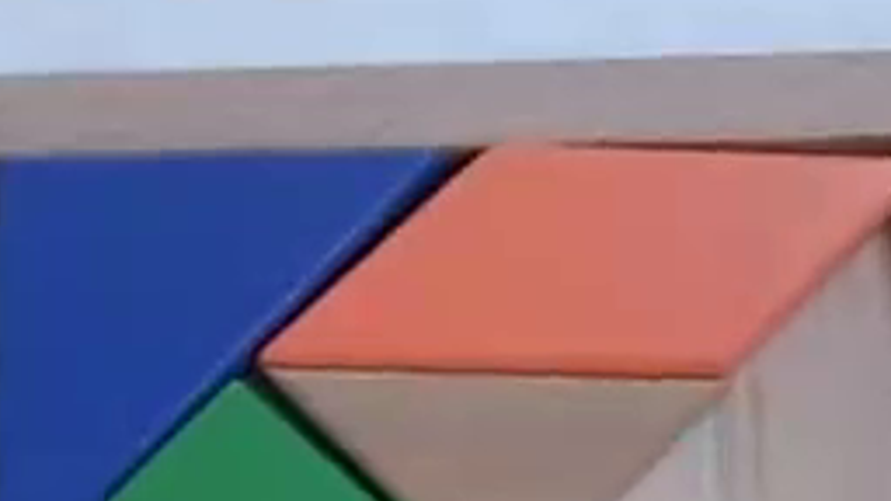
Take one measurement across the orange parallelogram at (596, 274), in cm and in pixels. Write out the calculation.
Physical size ≈ 2.3 cm
Edge pixels: (596, 147), (596, 377)
Apparent size = 377 - 147 = 230 px
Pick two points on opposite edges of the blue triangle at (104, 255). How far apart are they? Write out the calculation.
Physical size ≈ 3.0 cm
Edge pixels: (12, 157), (224, 383)
Apparent size = sqrt((224 - 12)^2 + (383 - 157)^2) = 310 px
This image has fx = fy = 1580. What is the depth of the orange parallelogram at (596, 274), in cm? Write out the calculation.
Depth = focal length * physical size / apparent size = 1580 * 2.3 / 230 = 15.8 cm
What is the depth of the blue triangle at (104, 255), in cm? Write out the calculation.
Depth = focal length * physical size / apparent size = 1580 * 3.0 / 310 = 15.3 cm
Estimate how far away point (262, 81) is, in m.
0.156
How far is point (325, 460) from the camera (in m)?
0.150
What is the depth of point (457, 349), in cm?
15.4
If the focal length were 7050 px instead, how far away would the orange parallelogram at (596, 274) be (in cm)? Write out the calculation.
Depth = focal length * physical size / apparent size = 7050 * 2.3 / 230 = 70.5 cm
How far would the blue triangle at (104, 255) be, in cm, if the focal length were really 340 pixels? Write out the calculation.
Depth = focal length * physical size / apparent size = 340 * 3.0 / 310 = 3.3 cm
